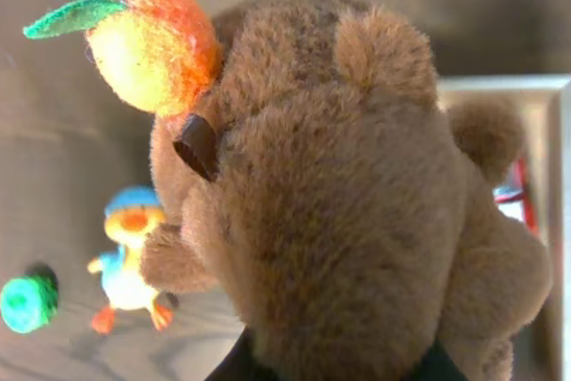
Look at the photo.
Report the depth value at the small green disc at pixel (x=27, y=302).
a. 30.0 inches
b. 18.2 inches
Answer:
b. 18.2 inches
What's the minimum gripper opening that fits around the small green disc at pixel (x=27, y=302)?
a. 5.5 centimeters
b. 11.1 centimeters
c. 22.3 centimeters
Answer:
a. 5.5 centimeters
